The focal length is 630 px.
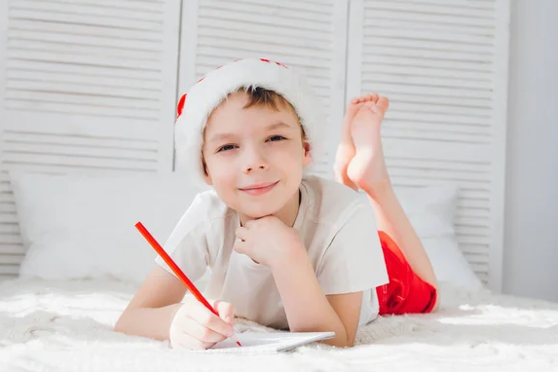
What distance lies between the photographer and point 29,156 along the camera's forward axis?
2.27 meters

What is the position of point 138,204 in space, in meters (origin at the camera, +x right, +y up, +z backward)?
(-0.46, -0.06, -2.06)

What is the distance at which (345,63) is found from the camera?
253cm

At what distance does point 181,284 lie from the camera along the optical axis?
1.12 m

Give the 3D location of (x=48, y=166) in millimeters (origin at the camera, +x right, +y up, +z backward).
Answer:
(-842, 73, -2292)

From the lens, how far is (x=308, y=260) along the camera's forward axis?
38.5 inches

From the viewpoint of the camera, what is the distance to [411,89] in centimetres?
257

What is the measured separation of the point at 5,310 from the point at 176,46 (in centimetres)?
140

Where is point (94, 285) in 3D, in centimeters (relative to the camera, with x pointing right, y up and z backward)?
(-51, -28, -174)

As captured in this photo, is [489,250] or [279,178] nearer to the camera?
[279,178]

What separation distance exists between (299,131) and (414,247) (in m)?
0.63

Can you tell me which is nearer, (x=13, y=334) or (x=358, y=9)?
(x=13, y=334)

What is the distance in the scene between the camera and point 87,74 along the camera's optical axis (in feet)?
7.66

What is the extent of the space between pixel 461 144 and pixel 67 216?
5.10 ft

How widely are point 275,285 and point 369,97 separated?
0.77 m

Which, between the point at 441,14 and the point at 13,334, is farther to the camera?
the point at 441,14

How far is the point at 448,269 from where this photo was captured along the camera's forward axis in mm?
2077

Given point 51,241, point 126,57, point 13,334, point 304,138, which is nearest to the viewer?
point 13,334

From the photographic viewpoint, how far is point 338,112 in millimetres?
2501

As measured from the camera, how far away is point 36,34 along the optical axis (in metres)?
2.29

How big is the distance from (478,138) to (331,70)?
671mm

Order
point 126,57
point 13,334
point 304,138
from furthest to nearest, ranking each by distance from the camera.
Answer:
point 126,57
point 304,138
point 13,334

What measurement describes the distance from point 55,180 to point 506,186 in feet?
5.92
